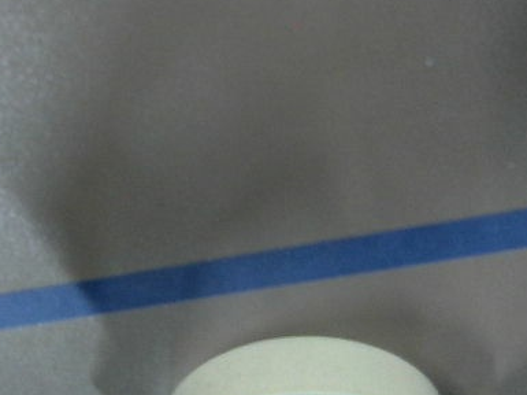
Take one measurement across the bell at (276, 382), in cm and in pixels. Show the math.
True size ≈ 5.8 cm
Edges: (180, 382), (431, 382)
Size in the image = 431 − 180 = 251 px
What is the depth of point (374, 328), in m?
0.152
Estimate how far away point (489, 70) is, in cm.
11.4
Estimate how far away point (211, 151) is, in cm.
12.4
